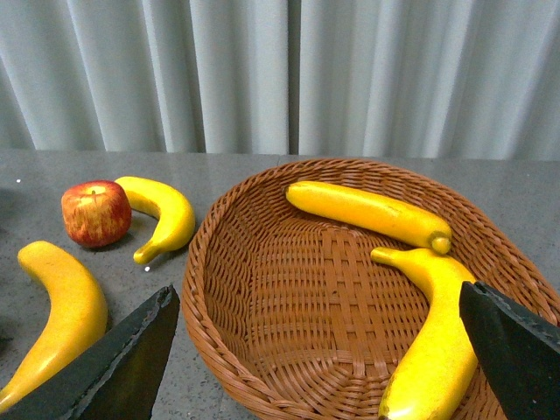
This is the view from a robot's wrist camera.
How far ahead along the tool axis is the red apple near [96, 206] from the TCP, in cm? ~23.6 cm
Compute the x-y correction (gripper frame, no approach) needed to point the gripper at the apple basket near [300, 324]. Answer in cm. Right: 0.8 cm / down: 14.4 cm
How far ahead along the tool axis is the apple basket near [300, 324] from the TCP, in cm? ~12.0 cm
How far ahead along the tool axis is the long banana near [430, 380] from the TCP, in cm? ~4.2 cm
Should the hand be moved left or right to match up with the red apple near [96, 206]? Left
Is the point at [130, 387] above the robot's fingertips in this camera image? No
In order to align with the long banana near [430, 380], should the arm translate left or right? Right
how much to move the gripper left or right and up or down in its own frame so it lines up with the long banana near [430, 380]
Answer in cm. Right: 7.4 cm / down: 10.3 cm
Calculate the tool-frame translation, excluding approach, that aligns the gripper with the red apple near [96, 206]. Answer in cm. Left: 19.8 cm / down: 10.2 cm
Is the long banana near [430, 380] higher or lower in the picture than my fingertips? Lower
